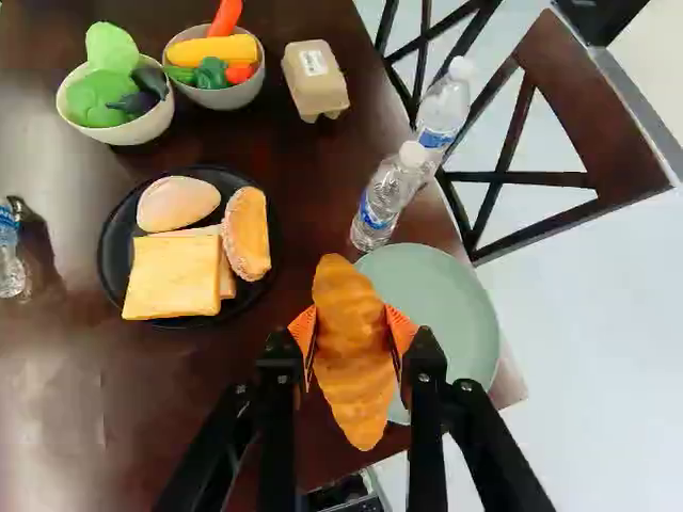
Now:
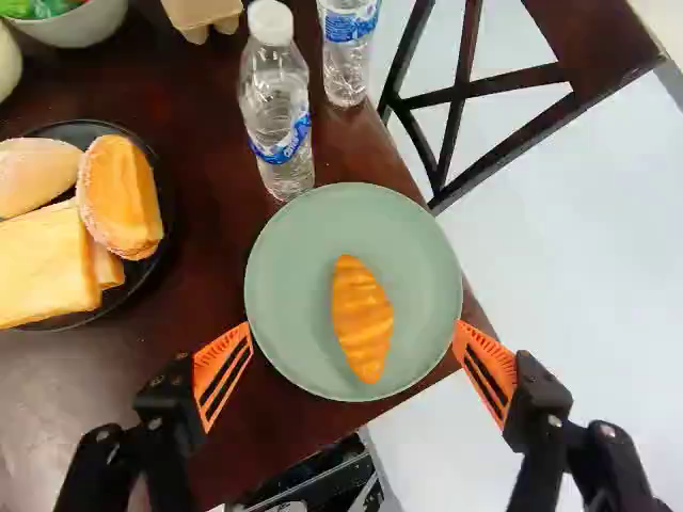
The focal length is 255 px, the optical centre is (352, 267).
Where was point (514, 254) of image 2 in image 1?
[530, 316]
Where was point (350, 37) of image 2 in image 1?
[436, 146]
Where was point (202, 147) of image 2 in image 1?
[304, 201]
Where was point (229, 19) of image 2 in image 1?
[338, 111]
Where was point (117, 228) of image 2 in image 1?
[249, 257]
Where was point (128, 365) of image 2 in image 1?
[226, 365]
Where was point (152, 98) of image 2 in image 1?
[271, 158]
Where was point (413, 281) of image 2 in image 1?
[459, 330]
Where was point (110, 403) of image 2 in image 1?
[206, 395]
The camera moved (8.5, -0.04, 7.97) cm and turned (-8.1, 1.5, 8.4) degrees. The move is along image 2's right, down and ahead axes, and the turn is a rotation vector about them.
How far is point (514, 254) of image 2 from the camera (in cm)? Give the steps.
Same point in image 1: (530, 316)
Lens distortion: small
Corrected for the turn = (530, 316) rotated by (8.1, -1.5, -8.4) degrees = (521, 254)
Shift in x = 521 − 514 = 7 px, too small to triangulate
Depth ≈ 112.2 cm
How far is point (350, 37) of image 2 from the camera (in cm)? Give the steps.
Same point in image 1: (436, 146)
Lens distortion: small
Corrected for the turn = (436, 146) rotated by (8.1, -1.5, -8.4) degrees = (413, 88)
Shift in x = 413 − 350 = 63 px
Pixels from centre = 413 − 352 = 61 px
Depth = (focal length × move right − pixels from centre × move ahead) ÷ shift = (255 × 8.5 − 61 × 7.97) ÷ 63 = (2167.5 − 486.17) ÷ 63 = 1681.33 ÷ 63 = 26.7 cm
